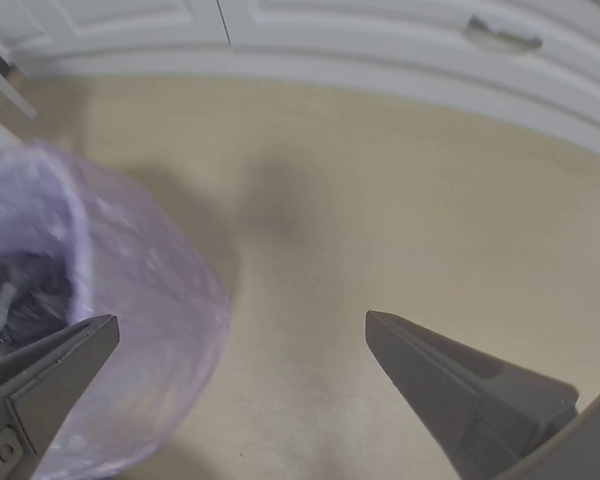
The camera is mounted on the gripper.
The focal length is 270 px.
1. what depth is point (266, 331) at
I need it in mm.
340 millimetres
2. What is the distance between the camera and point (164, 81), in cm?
44.6 centimetres
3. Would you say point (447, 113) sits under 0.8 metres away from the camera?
yes
